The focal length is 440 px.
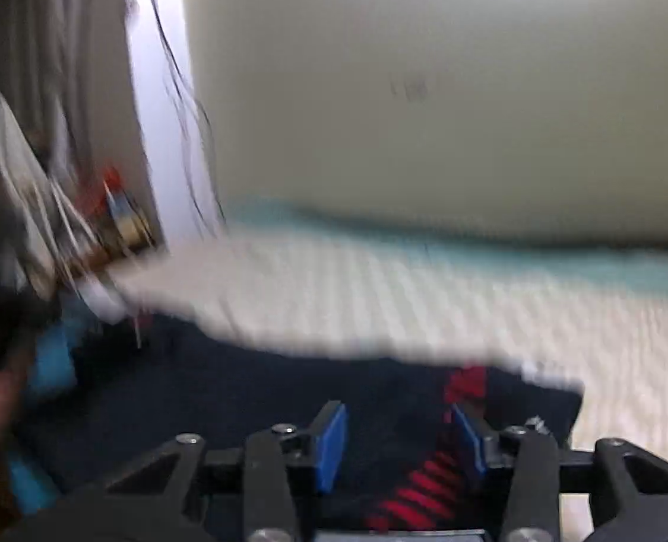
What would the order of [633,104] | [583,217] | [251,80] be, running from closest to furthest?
[633,104] < [583,217] < [251,80]

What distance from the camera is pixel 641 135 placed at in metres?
0.363

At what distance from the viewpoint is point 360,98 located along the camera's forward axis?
62.6cm

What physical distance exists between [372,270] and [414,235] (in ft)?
0.474

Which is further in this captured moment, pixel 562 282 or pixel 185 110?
pixel 185 110

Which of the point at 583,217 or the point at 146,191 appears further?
the point at 146,191

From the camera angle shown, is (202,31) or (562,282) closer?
(562,282)

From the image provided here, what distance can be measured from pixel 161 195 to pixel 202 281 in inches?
16.75

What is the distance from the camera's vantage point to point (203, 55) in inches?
33.61

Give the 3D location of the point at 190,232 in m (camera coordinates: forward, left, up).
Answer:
(0.981, 0.331, 0.091)

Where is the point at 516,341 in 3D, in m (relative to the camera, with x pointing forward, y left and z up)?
(0.323, -0.143, -0.054)

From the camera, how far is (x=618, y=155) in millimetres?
389

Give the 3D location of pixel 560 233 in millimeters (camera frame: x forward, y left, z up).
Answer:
(479, -269, 50)

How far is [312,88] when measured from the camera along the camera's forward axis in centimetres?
68.2

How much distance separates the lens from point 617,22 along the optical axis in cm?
33.5

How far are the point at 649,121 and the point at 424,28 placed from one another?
301mm

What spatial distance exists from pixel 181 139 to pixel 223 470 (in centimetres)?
96.9

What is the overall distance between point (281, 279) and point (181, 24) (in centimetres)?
71.4

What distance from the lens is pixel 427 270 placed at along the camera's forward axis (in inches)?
19.69

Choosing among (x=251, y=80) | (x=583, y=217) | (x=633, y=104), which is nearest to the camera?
(x=633, y=104)

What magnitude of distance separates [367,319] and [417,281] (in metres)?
0.087

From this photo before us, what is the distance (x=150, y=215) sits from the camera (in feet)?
3.103

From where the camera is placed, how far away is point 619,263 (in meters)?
0.406
